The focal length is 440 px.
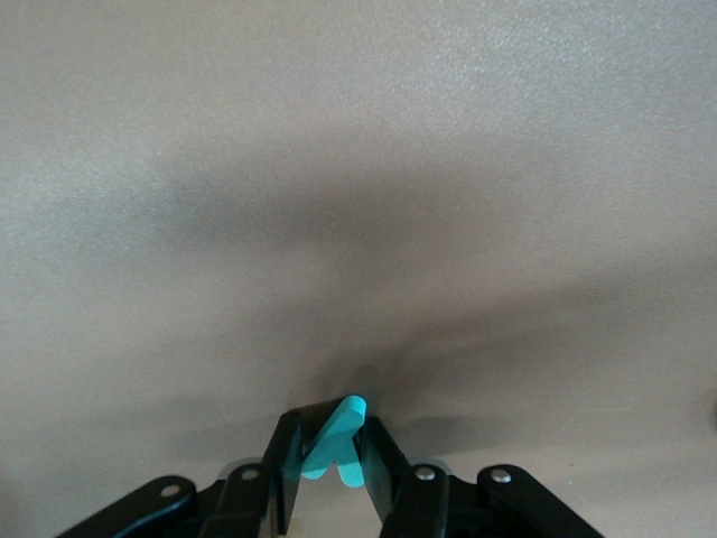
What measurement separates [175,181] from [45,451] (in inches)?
5.09

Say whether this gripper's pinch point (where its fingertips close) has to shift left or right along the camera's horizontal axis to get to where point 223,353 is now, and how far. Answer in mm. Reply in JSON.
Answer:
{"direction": "left", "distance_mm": 38}

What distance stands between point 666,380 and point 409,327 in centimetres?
8.2

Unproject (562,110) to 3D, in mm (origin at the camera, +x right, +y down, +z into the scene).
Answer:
(53, -43, 115)

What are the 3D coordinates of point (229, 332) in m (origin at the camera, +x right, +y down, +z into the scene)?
(-0.045, 0.020, 0.147)

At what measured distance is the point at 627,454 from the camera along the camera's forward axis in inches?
5.73

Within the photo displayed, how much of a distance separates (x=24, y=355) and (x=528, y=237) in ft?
0.596

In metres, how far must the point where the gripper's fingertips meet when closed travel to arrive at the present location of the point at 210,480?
0.053

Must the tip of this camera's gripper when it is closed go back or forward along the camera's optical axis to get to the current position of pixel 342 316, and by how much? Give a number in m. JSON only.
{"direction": "back", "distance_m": 0.023}

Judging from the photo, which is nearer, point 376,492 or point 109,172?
point 376,492

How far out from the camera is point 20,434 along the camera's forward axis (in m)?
0.172

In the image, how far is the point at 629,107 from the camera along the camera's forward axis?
4.43 inches

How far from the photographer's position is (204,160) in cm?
12.9

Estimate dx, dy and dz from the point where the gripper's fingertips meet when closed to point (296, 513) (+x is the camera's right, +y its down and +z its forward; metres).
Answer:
(-0.016, 0.032, 0.006)

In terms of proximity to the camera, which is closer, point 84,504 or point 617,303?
point 617,303

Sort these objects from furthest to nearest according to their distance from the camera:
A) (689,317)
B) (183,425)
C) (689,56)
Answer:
(183,425)
(689,317)
(689,56)

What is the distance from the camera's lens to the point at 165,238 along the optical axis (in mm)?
139

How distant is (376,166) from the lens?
12.5cm

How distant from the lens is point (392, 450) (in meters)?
0.131

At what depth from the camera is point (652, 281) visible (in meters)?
0.126

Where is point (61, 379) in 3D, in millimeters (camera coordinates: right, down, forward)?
(-113, 40, 161)

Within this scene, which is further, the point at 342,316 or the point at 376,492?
the point at 342,316

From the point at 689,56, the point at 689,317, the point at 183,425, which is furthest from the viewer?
the point at 183,425

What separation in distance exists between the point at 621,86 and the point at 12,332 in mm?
211

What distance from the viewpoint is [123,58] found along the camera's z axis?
4.81 inches

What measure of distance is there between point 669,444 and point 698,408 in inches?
0.61

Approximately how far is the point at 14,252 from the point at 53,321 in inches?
1.04
